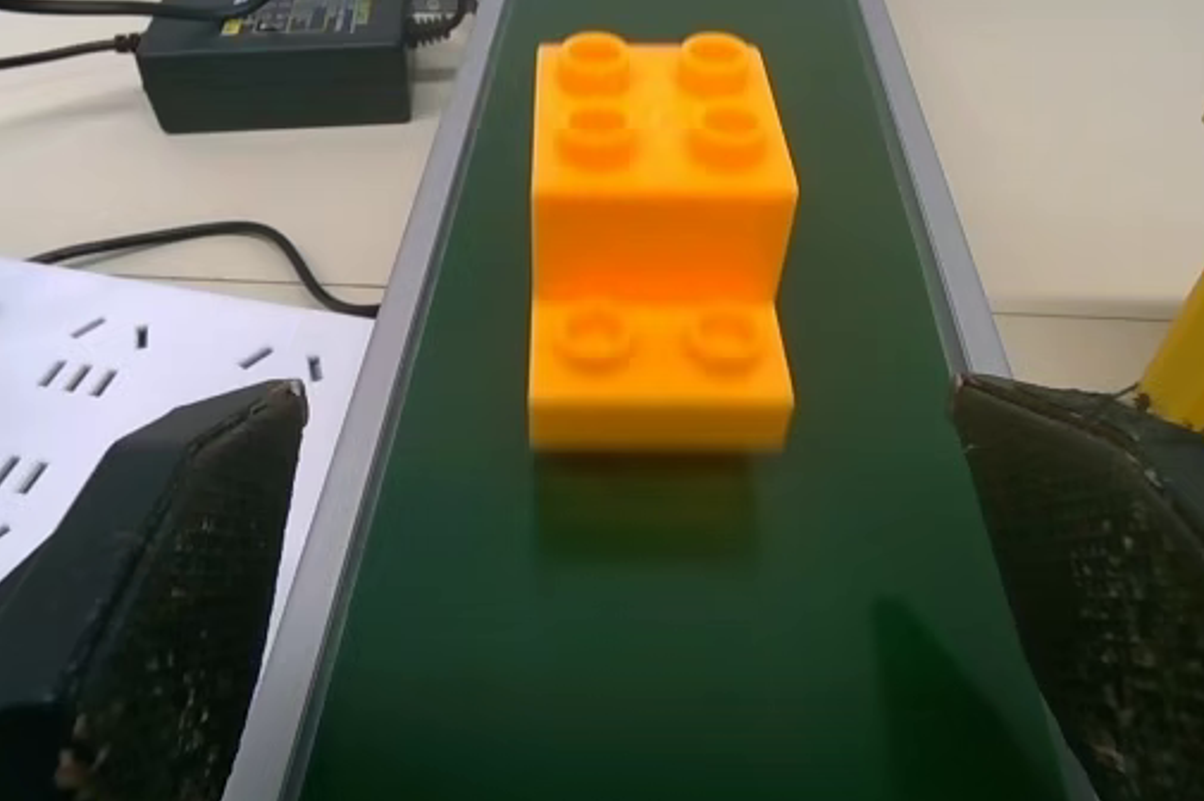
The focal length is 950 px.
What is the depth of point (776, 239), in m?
0.117
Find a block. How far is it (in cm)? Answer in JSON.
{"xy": [654, 237], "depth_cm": 11.8}
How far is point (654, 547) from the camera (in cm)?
11.7
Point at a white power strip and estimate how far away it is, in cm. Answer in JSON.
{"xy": [5, 442], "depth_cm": 19.5}
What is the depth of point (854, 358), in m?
0.141
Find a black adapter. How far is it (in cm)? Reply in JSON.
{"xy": [280, 46], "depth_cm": 30.7}
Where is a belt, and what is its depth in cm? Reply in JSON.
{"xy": [699, 654], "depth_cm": 10.6}
